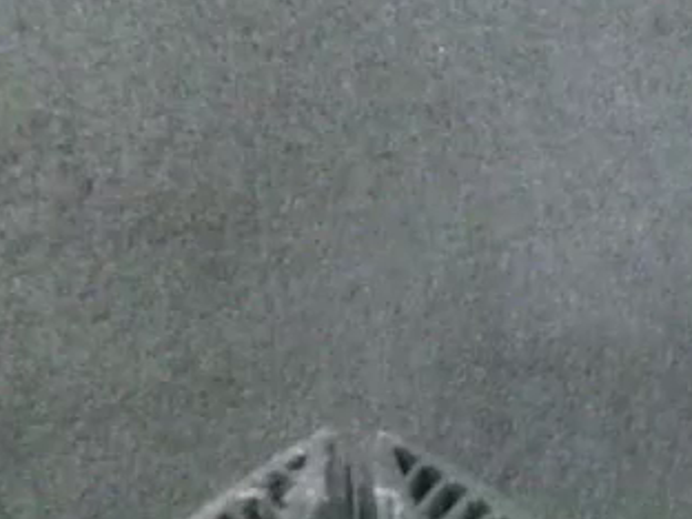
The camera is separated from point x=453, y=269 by 188 mm.
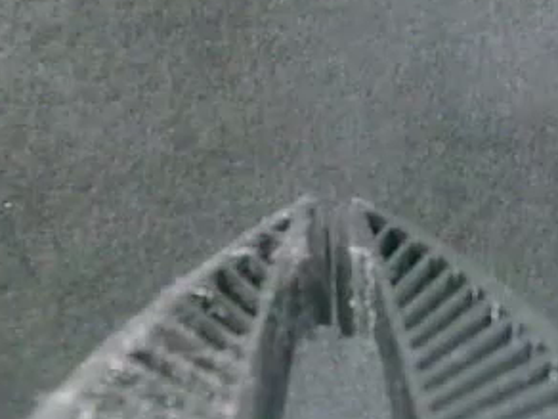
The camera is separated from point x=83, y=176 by 182 mm.
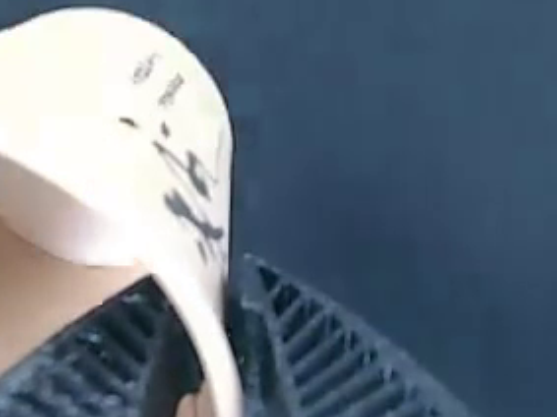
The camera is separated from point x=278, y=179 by 362 mm.
